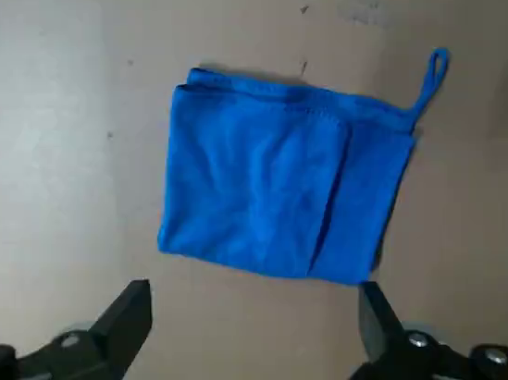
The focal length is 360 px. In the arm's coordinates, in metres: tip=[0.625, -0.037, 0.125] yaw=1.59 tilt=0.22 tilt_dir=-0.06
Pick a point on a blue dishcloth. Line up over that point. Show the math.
Blue dishcloth: pixel (285, 172)
Going straight down, the gripper lands at: (268, 184)
Error right in the image ~ 0.013 m
Error up in the image ~ 0.010 m
Image right, in the arm's axes = (cos(yaw), sin(yaw)) = (cos(1.59), sin(1.59)) = (-0.019, 1.000)
Image up, in the arm's axes = (-sin(yaw), cos(yaw)) = (-1.000, -0.019)
Move = error right * image right + error up * image up = 0.013 * (-0.019, 1.000) + 0.010 * (-1.000, -0.019) = (-0.010, 0.013) m
Target = tip + move = (0.625, -0.037) + (-0.010, 0.013) = (0.615, -0.024) m
Distance to move = sqrt((-0.010)**2 + 0.013**2) = 0.016 m
Lined up already (within 0.02 m)? 0.016 < 0.02, so yes
